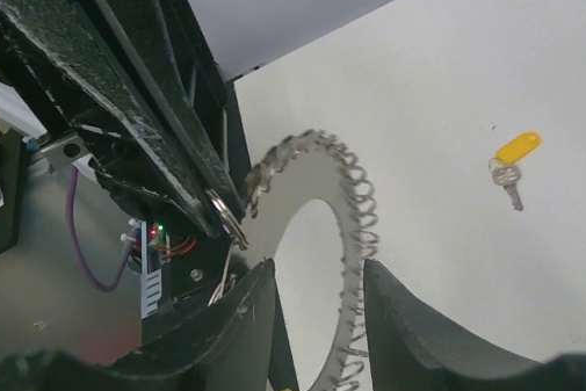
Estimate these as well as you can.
the yellow-tagged key at column 526, row 143 along-axis offset from the jaw tips ... 10.3 in
side shift to align with the yellow-tagged key at column 526, row 143 ... 8.0 in right
